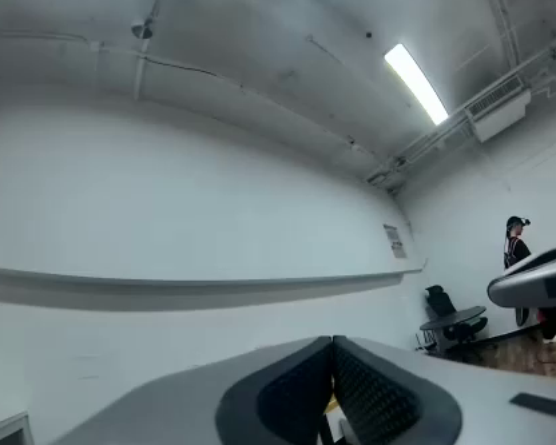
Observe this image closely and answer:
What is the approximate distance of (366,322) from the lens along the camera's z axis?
1.842 metres

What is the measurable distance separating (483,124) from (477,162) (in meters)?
0.756

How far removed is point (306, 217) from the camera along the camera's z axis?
6.549 feet

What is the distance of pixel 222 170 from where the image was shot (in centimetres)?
177.9

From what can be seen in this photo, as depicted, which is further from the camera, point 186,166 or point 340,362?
point 186,166

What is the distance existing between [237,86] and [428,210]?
3403 mm

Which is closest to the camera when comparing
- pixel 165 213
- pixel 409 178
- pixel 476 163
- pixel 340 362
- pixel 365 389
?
pixel 365 389

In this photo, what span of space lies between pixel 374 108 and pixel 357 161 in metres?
0.813

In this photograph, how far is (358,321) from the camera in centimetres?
181.2

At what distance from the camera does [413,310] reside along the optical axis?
2293 mm

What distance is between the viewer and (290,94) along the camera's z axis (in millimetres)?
2086

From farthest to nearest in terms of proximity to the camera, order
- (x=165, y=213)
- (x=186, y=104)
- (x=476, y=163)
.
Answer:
(x=476, y=163), (x=186, y=104), (x=165, y=213)

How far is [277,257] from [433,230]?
2895 millimetres

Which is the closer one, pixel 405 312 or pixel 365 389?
pixel 365 389

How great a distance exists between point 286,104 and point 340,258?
1.681m

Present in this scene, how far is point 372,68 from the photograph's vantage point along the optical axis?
1791 mm

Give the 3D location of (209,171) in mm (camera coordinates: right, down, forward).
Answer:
(-580, -423, 1700)

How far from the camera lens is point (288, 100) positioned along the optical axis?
6.660 feet

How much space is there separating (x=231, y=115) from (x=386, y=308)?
2859 millimetres

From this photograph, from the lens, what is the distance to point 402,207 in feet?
11.163

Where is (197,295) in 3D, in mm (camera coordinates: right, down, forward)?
(-560, 483, 1318)

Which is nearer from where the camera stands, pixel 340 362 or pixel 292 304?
pixel 340 362

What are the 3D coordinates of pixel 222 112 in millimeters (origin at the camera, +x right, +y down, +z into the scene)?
(-612, -1142, 2040)
